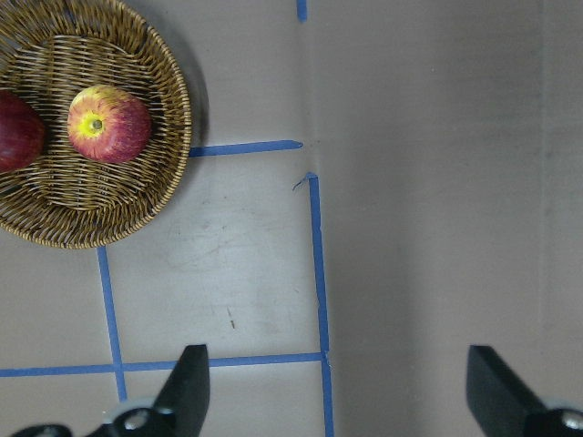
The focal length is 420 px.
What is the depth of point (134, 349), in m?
0.47
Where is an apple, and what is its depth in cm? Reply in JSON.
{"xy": [110, 122], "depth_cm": 38.0}
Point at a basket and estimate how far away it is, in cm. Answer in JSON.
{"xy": [69, 200], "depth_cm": 44.7}
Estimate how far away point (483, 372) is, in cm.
13.3
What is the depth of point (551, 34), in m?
0.42
